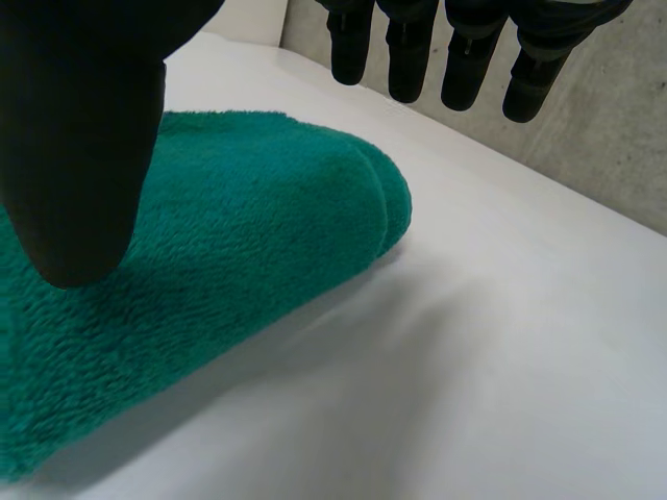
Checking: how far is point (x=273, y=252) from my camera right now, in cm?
approximately 17 centimetres
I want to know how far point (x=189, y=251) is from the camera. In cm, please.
approximately 15 centimetres
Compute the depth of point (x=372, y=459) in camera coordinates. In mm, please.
approximately 153 millimetres
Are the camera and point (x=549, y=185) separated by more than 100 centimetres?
no
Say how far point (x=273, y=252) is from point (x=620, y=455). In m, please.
approximately 0.19 metres
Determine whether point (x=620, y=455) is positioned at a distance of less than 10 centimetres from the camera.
no
